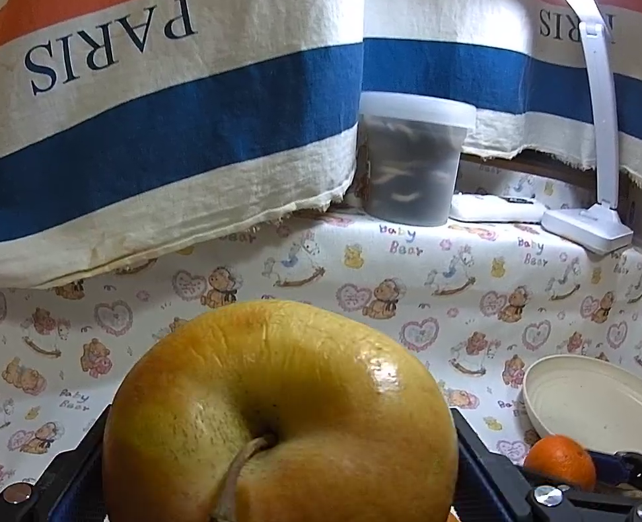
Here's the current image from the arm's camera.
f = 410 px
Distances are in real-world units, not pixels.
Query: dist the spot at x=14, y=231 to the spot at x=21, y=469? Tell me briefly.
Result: Looks like 171 millimeters.
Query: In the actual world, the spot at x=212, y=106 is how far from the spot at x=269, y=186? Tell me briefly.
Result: roughly 66 millimeters
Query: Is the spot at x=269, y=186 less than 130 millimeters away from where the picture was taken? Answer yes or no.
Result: No
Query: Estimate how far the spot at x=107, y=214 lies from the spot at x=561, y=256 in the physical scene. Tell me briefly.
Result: 387 millimeters
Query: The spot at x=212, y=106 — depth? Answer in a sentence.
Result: It's roughly 246 millimeters from the lens.
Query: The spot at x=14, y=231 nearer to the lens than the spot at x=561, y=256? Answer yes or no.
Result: Yes
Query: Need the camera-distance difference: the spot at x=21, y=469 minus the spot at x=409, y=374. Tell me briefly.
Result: Estimated 118 millimeters.
